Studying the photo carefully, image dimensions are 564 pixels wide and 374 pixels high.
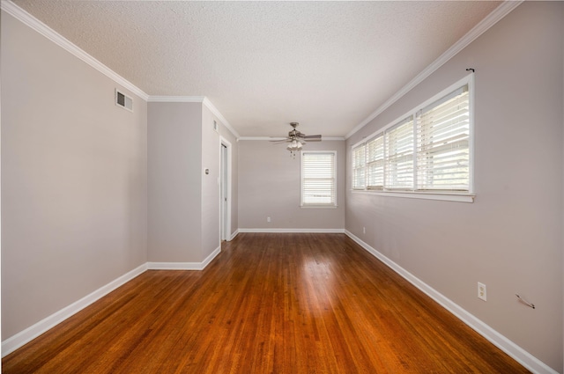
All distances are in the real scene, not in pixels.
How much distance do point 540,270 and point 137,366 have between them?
2.79m

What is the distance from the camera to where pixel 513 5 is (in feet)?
5.98

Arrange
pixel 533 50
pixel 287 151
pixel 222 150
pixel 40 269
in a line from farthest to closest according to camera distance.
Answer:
pixel 287 151 > pixel 222 150 > pixel 40 269 > pixel 533 50

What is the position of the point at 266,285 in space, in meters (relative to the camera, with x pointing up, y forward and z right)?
(-1.22, 3.15, -0.19)

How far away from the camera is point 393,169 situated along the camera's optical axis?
149 inches

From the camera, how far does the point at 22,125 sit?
2012 mm

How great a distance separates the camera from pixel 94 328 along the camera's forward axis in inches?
87.2

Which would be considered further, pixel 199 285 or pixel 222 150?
pixel 222 150

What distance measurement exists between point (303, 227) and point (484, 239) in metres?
4.75

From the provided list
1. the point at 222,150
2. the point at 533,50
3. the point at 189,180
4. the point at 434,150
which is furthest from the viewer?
the point at 222,150

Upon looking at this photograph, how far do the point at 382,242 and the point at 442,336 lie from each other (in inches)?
82.6

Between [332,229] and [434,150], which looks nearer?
[434,150]

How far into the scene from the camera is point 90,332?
216cm

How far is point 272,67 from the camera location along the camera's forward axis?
2771mm

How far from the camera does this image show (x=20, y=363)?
178cm

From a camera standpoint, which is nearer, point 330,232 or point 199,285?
point 199,285

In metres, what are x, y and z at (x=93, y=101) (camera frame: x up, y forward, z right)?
(0.92, 2.73, -2.03)

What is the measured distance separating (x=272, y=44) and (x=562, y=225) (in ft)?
8.21

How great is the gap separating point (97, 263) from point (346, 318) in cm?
270

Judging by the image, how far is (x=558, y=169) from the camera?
156cm

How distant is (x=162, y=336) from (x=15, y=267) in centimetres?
125

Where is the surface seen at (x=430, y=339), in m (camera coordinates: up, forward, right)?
(-1.22, 2.04, 1.19)

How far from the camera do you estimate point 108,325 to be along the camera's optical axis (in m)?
2.27
